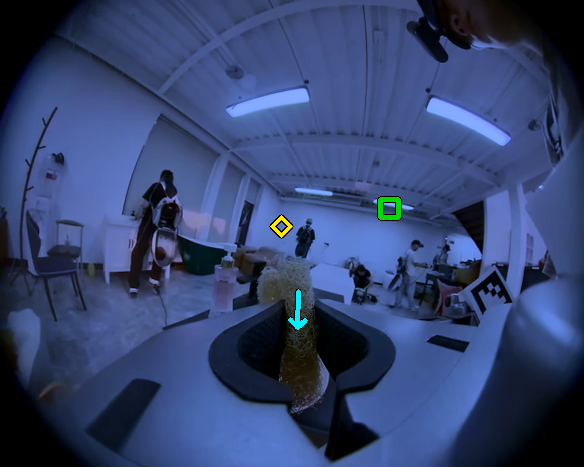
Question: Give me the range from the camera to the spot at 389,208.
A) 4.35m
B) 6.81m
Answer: A) 4.35m

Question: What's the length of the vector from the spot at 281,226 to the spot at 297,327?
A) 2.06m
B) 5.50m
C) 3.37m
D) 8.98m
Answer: B) 5.50m

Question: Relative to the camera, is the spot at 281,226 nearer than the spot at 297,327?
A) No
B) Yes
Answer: A) No

